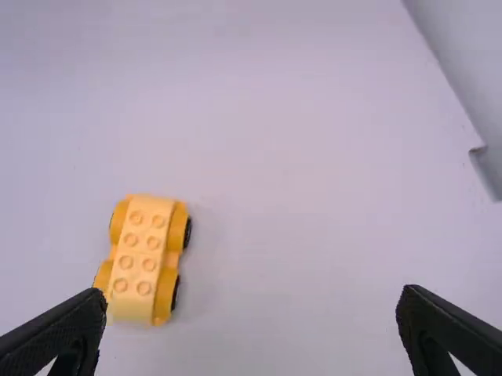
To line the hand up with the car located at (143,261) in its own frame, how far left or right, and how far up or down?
Left: 7.7 centimeters, then down: 6.4 centimeters.
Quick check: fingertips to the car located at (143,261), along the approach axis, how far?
10.1 centimeters.
